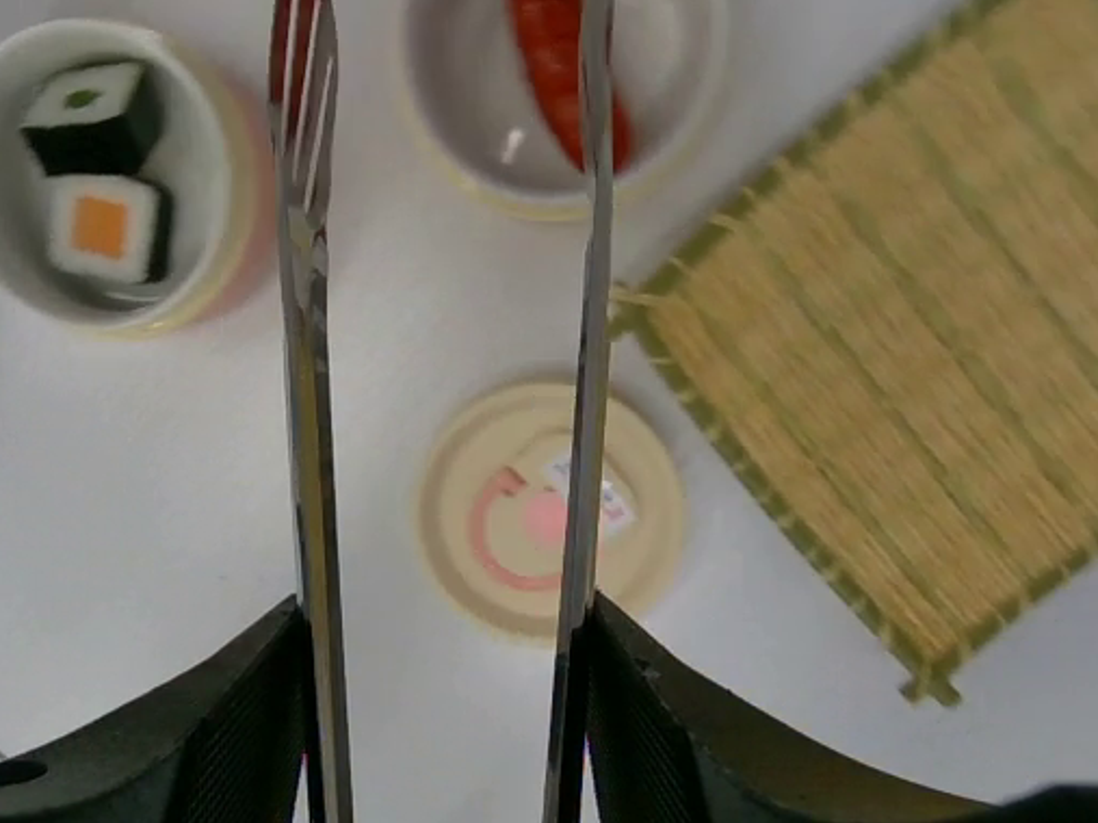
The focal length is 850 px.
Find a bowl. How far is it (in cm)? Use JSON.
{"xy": [5, 211], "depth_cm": 32.6}
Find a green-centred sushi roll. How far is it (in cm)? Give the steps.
Location: (92, 122)
Opposite edges: (24, 118), (161, 118)
Size in the image = 161 − 24 = 137 px
Real size ≈ 4.7 cm
Depth = focal length × real size ÷ size in the image = 850 × 4.7 ÷ 137 = 29.2 cm
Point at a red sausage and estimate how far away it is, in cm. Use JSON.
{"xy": [544, 35], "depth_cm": 28.9}
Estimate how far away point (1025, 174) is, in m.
0.319
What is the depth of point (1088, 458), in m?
0.339
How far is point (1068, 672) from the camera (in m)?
0.366
